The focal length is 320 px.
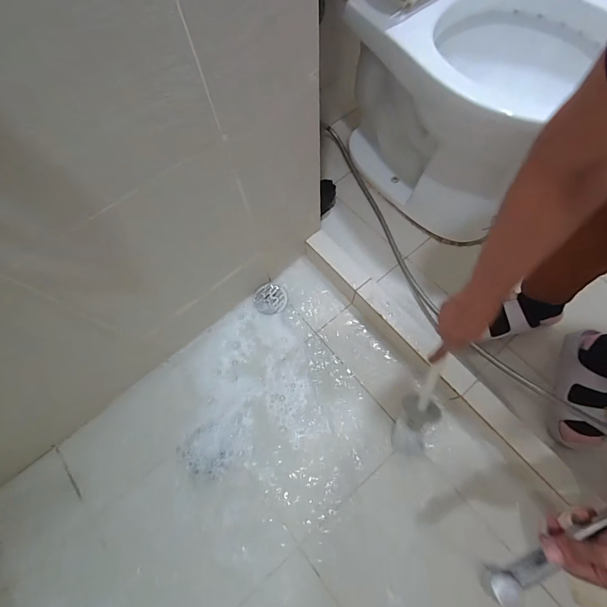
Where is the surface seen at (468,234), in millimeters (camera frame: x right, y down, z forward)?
(414, -174, 813)

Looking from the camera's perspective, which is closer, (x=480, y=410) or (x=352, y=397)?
(x=480, y=410)

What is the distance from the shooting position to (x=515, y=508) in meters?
0.630

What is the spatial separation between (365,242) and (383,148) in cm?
27.7

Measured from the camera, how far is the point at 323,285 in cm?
81.4

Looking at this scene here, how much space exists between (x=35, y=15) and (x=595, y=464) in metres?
1.087

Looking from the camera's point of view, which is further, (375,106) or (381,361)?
(375,106)

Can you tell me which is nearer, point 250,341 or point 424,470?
point 424,470

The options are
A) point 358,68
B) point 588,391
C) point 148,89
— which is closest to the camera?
point 148,89

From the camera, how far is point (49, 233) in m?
0.358

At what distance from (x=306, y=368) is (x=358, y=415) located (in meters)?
0.151

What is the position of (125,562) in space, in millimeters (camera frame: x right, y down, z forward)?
(-340, 494, 620)

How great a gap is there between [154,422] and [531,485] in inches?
30.69

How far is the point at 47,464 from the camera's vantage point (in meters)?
0.686

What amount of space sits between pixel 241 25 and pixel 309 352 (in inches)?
23.10

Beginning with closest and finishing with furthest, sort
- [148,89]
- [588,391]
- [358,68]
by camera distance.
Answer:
1. [148,89]
2. [588,391]
3. [358,68]

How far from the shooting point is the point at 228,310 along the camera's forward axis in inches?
31.10

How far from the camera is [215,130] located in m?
0.411

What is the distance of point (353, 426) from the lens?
0.698 m

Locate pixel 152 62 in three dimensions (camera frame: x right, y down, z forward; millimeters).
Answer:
(-144, -230, 310)

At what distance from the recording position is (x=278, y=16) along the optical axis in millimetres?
349

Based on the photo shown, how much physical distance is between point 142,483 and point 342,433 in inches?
16.82

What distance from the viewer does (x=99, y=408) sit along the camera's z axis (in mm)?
721
